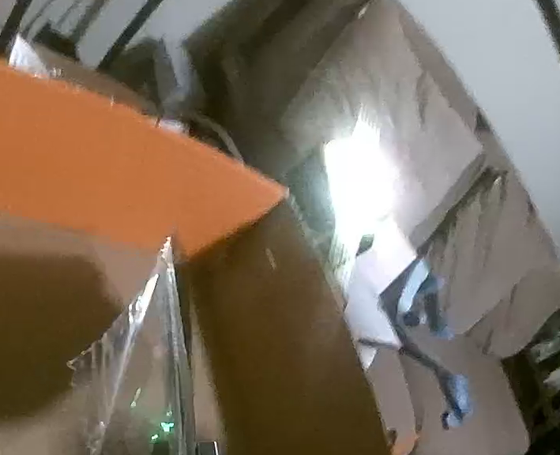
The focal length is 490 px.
How far is it from the surface at column 522, row 133 over to the surface at column 528, row 107, in cm? Reply in plain English. -> Just about 11.7 centimetres.
the surface at column 283, row 228 further from lens than the surface at column 299, row 31 -> No
which is nearer, the surface at column 522, row 133 or the surface at column 223, row 387
Reply in plain English. -> Pretty sure it's the surface at column 223, row 387.
So how far away from us is the surface at column 499, row 63 in this picture, in cm? Reply in plain English. -> It's 131.3 centimetres away.
quick q: the surface at column 528, row 107 farther from cam than the surface at column 214, row 24? -> Yes
